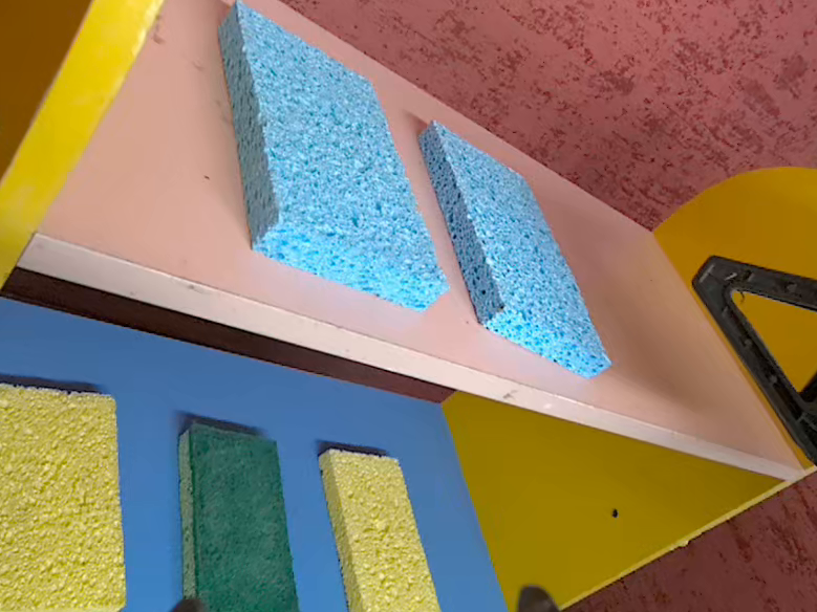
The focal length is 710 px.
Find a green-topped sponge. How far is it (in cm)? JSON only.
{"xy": [233, 489], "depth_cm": 46.8}
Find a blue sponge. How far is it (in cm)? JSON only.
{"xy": [330, 206], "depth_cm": 24.0}
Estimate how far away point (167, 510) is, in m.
0.449
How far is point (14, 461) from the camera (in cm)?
39.2
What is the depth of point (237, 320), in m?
0.212
